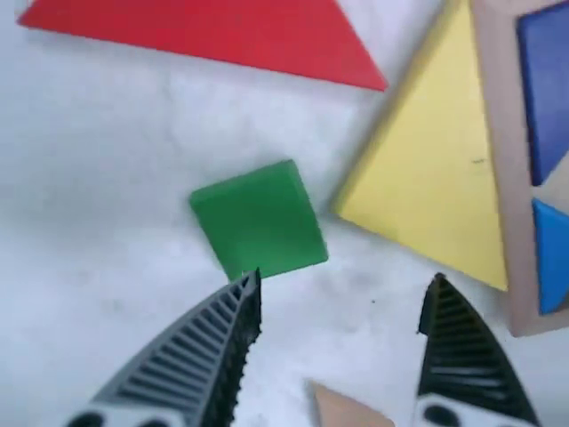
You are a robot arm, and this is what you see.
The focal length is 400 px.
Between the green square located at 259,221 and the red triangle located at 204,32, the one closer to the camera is the red triangle.
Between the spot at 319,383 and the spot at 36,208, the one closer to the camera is the spot at 36,208.
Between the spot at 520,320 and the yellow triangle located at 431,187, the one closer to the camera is the yellow triangle located at 431,187.
